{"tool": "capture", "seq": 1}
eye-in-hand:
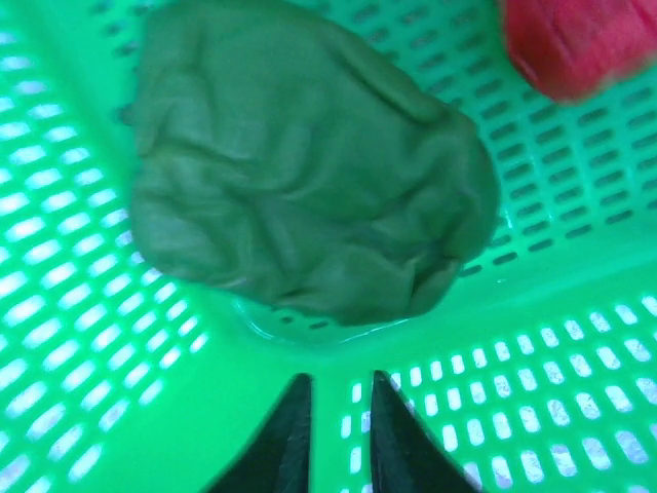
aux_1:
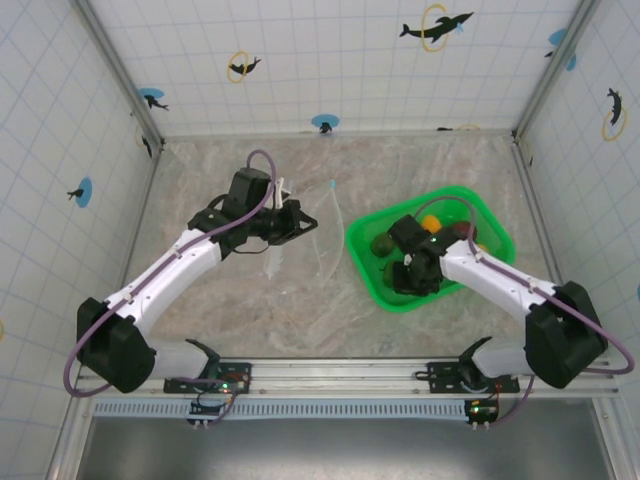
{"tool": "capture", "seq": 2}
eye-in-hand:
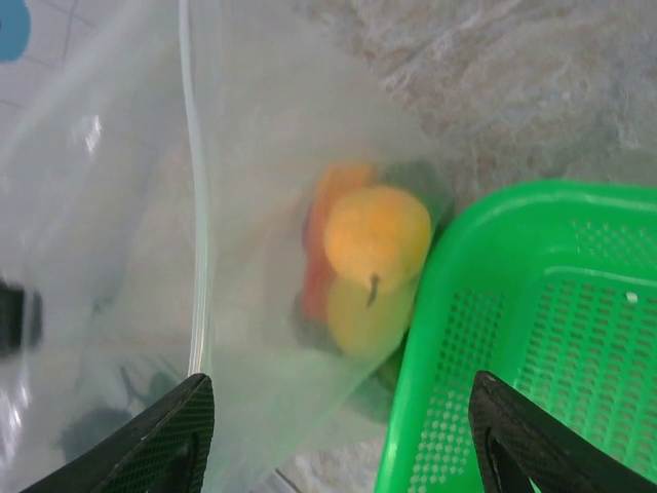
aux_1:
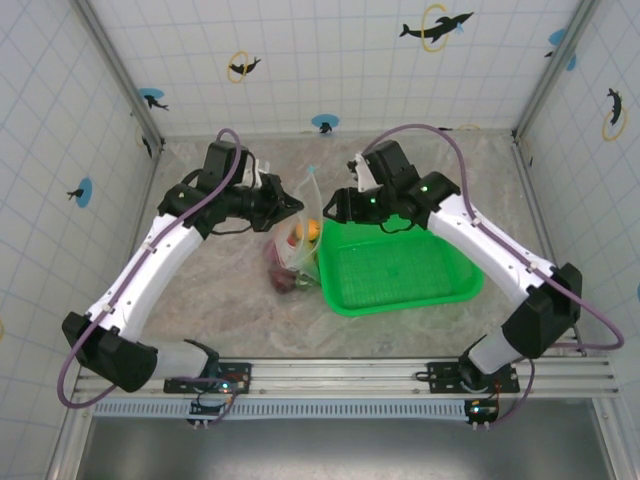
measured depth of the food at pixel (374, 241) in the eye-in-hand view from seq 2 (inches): 8.7
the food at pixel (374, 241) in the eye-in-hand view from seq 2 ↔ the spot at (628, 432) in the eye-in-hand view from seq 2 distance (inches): 7.9
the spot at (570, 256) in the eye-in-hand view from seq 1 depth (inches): 5.2
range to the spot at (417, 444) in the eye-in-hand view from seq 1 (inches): 2.4
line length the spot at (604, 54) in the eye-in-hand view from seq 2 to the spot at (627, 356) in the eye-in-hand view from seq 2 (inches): 8.0
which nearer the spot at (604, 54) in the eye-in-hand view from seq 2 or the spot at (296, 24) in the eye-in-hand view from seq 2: spot at (604, 54) in the eye-in-hand view from seq 2
